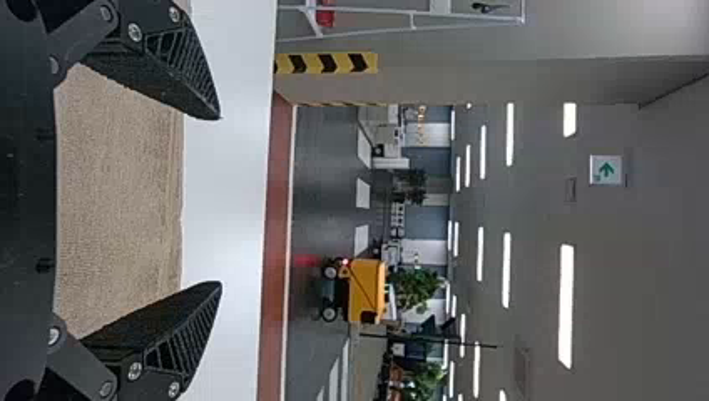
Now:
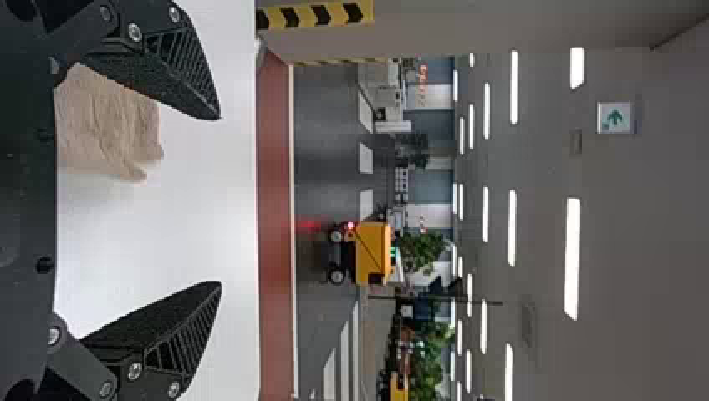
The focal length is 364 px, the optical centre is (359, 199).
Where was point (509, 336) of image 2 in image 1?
[502, 383]
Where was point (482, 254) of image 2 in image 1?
[476, 295]
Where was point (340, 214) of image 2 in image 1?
[335, 248]
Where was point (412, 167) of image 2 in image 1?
[408, 203]
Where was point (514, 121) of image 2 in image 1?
[509, 163]
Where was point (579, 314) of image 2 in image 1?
[574, 365]
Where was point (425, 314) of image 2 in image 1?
[417, 354]
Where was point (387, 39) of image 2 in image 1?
[389, 87]
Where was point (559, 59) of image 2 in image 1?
[552, 111]
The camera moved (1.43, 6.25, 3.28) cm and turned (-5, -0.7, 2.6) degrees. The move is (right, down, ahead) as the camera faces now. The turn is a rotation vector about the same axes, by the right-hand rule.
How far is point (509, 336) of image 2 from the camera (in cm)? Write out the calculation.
In image 1: (502, 383)
Lens distortion: small
Without the rotation = (502, 383) rotated by (5, 0.7, -2.6) degrees = (509, 339)
Parallax in y = 339 - 336 = 3 px, too small to triangulate
Estimated depth: about 634.8 cm
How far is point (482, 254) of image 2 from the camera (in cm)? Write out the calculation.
In image 1: (476, 295)
Lens distortion: small
Without the rotation = (476, 295) rotated by (5, 0.7, -2.6) degrees = (482, 257)
Parallax in y = 257 - 254 = 3 px, too small to triangulate
Estimated depth: about 895.1 cm
